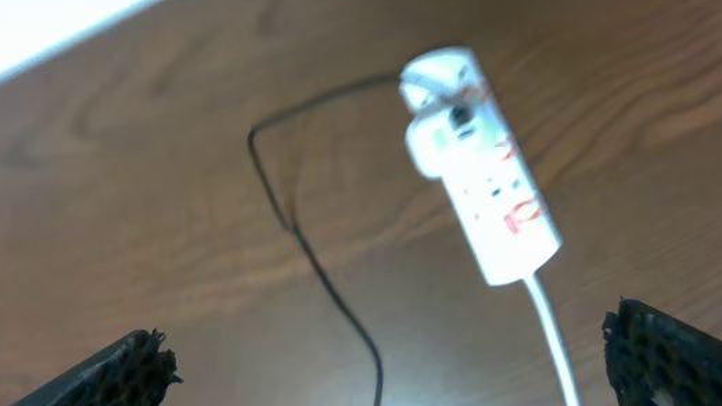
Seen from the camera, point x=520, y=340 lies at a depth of 14.9in.
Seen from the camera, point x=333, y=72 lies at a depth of 17.5in.
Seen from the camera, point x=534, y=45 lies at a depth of 15.8in.
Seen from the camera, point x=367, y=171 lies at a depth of 16.7in.
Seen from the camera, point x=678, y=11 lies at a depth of 14.8in.
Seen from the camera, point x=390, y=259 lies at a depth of 16.2in.
